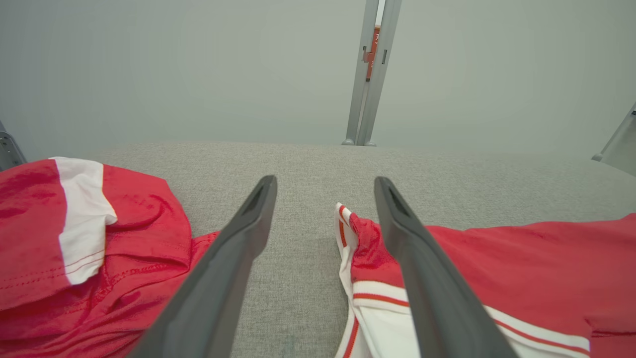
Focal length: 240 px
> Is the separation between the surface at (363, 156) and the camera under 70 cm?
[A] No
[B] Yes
[B]
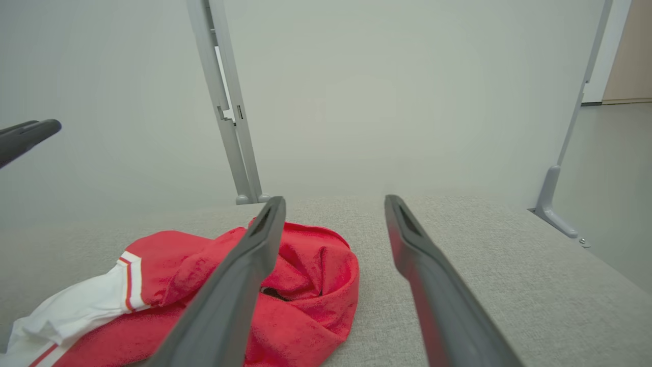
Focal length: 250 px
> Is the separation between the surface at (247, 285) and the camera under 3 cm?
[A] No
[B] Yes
[A]
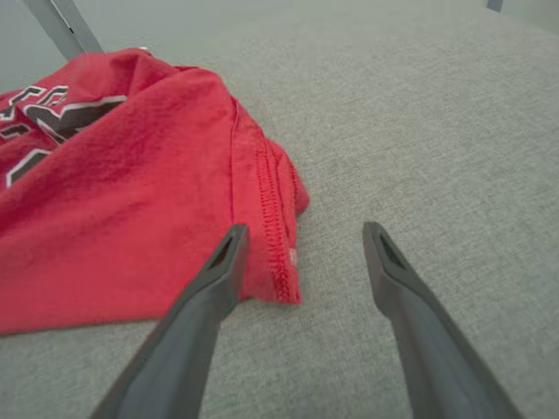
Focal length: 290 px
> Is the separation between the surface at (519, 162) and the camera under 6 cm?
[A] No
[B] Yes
[A]
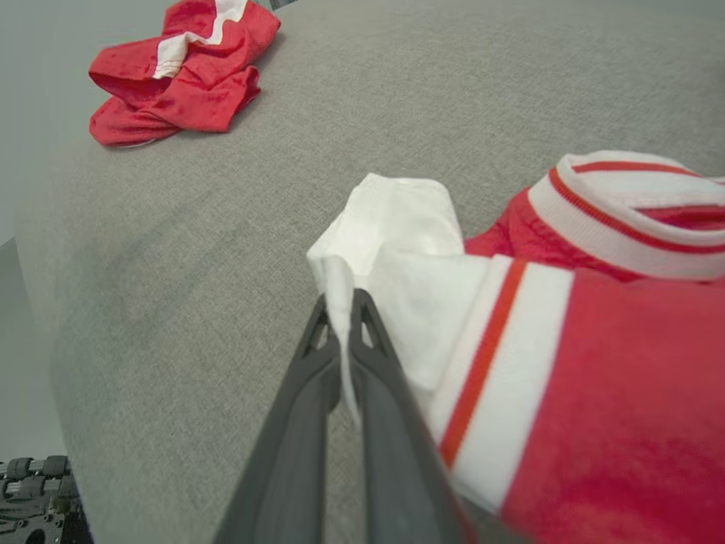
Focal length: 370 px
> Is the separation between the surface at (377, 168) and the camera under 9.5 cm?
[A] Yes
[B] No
[B]
